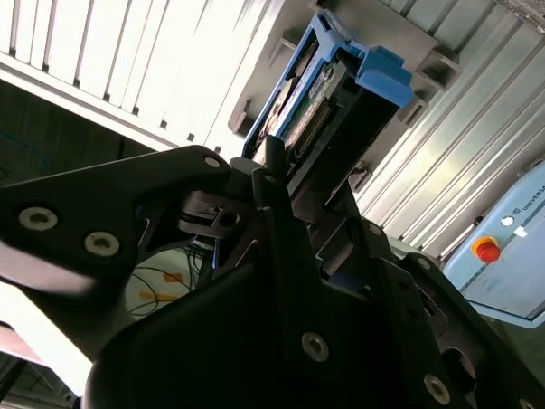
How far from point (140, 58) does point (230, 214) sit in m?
0.400

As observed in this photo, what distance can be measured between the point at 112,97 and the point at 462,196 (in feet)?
1.654

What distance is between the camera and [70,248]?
0.066 m

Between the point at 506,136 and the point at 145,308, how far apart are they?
1649 millimetres

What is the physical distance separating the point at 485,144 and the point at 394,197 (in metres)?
0.137

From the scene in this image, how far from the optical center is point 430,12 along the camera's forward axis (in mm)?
387

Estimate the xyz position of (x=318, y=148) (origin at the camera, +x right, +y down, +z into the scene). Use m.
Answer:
(0.017, -0.020, 0.130)

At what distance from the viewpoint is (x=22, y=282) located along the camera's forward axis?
66 millimetres

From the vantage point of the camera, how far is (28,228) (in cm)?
6.6

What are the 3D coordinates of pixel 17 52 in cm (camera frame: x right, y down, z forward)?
(-31.7, -18.9, 44.0)

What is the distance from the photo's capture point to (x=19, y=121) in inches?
54.14

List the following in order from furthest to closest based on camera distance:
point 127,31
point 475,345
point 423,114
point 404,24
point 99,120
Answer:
point 99,120 > point 423,114 > point 127,31 > point 404,24 > point 475,345

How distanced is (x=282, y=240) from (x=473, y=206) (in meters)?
0.522

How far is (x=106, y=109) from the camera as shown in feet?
1.555

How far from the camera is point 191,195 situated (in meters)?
0.103

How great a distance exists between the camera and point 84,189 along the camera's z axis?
0.260 ft

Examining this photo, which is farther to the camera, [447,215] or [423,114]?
[447,215]

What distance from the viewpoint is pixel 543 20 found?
33.8 cm

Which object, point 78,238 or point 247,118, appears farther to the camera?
point 247,118

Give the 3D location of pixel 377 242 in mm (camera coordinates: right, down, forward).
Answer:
(34, 13, 117)

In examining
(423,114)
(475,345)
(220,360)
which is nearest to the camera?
(220,360)

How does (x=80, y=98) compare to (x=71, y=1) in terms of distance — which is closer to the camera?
(x=71, y=1)

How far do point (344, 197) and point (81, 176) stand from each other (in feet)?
0.298
